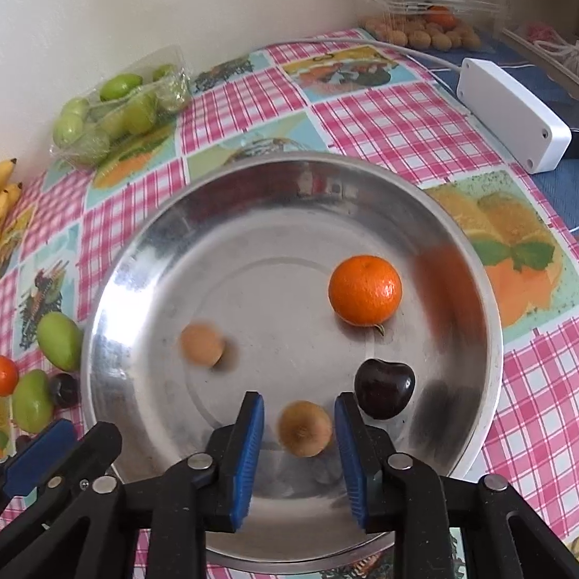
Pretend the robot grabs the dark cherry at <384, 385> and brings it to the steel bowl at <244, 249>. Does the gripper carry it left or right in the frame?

left

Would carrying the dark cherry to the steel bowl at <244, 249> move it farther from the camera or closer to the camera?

farther

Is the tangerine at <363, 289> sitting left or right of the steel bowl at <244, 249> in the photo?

right

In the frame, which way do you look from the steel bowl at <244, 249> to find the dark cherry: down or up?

down

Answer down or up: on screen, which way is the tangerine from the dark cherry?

up

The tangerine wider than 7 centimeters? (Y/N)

N.

